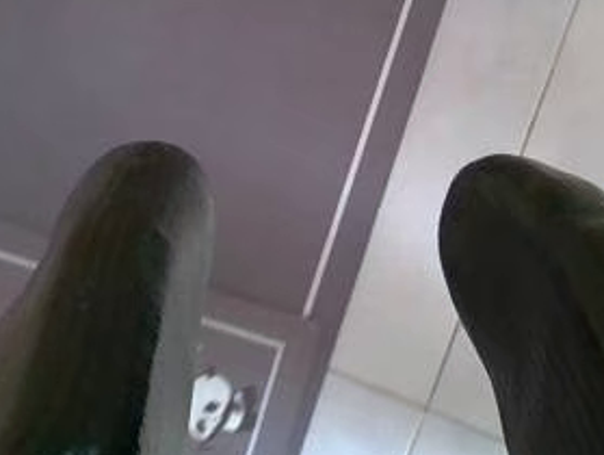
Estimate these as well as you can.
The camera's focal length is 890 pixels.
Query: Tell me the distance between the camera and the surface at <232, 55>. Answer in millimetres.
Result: 666 mm
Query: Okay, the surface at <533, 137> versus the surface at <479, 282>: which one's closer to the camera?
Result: the surface at <479, 282>
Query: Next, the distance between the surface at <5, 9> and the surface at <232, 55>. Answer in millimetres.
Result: 185 mm
